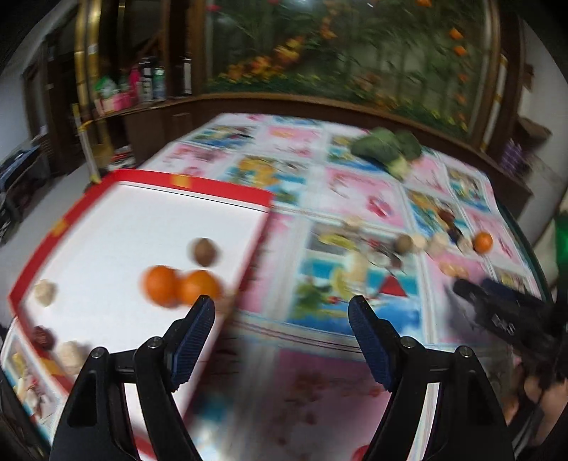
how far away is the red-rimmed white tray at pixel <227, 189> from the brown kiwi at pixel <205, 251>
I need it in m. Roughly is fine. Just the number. 0.09
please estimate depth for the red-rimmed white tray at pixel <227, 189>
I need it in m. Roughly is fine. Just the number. 0.24
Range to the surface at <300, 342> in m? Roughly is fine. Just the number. 0.15
